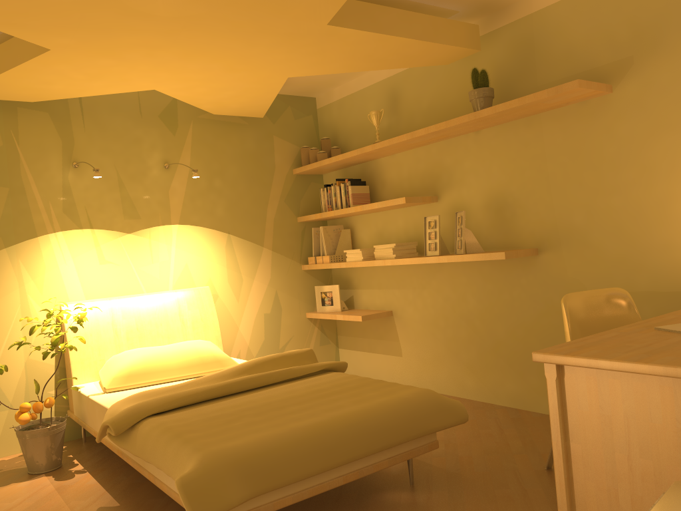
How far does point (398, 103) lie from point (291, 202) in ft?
4.04

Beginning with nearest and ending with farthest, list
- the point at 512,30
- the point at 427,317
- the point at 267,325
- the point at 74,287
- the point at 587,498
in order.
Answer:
the point at 587,498 < the point at 512,30 < the point at 74,287 < the point at 427,317 < the point at 267,325

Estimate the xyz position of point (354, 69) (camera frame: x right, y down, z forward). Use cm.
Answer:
(8, -113, 358)

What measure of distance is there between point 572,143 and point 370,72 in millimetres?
1833

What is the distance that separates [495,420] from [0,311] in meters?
3.05

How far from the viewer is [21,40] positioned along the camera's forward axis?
298 cm

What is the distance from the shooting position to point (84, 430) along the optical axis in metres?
3.74

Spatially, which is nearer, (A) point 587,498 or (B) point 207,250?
(A) point 587,498

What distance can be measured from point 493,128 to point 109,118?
8.43 ft

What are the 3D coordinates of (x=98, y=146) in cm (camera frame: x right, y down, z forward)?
(-164, -74, 401)

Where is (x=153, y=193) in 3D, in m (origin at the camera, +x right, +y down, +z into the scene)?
(-1.34, -0.44, 4.21)

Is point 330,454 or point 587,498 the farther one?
point 330,454

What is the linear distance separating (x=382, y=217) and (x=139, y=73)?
2017 millimetres

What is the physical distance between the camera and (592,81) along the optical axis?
2881mm

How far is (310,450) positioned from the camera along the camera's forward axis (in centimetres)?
212

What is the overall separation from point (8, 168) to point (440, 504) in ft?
10.5

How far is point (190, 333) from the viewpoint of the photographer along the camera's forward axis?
414 centimetres

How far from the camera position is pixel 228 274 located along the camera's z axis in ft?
14.8

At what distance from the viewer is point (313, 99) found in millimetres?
5071

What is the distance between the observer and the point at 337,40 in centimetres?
306

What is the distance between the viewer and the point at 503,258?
3.25 m

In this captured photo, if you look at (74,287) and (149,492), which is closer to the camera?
(149,492)

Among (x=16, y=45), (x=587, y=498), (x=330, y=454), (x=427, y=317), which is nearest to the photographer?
(x=587, y=498)
